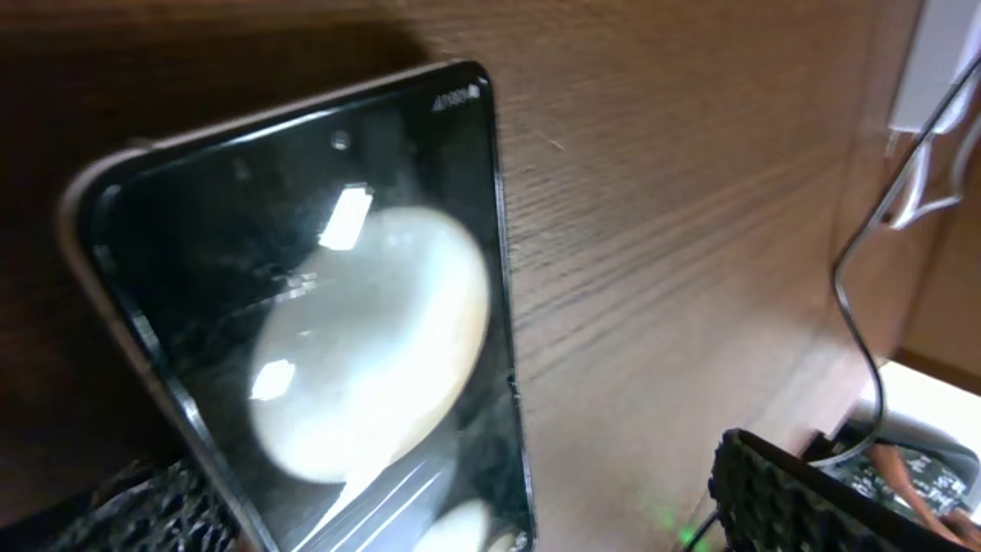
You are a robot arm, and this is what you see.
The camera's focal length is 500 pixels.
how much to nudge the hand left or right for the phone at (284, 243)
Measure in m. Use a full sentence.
Relative to the jaws, the side-to-side position of the phone is 0.030 m to the left.
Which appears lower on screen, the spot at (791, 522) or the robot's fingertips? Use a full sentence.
The spot at (791, 522) is lower in the picture.
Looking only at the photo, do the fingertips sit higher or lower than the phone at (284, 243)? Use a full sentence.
In the photo, the fingertips appear lower than the phone at (284, 243).
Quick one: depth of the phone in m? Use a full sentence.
The phone lies at roughly 0.074 m from the camera.
